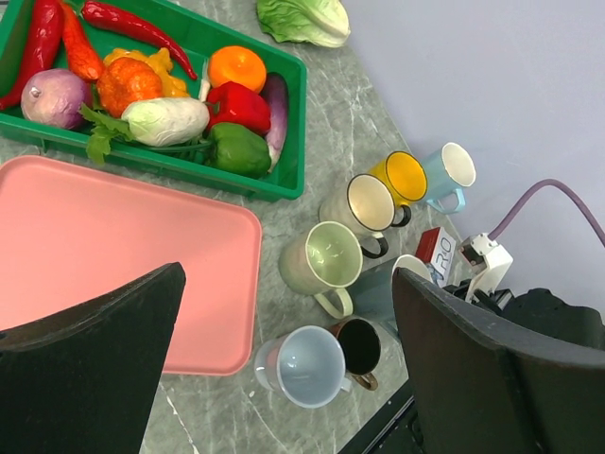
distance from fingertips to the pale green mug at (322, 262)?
About 0.411 metres straight-line.
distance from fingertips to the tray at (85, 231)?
About 0.364 metres straight-line.
